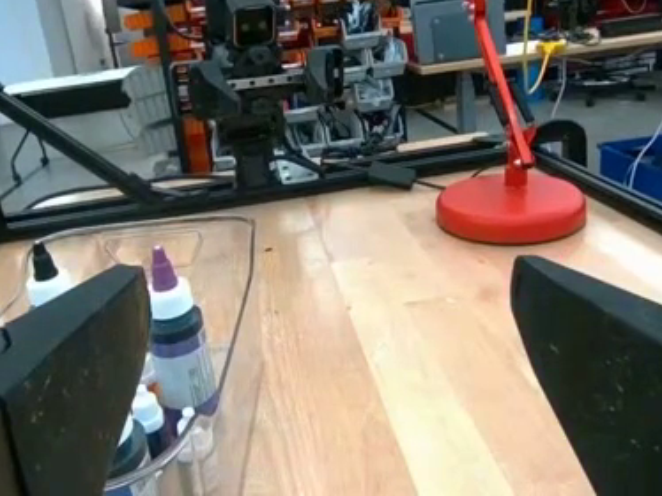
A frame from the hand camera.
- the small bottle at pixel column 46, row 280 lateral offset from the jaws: Left by 165 mm
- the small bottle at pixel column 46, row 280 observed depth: 372 mm
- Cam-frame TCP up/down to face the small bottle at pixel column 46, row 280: Down
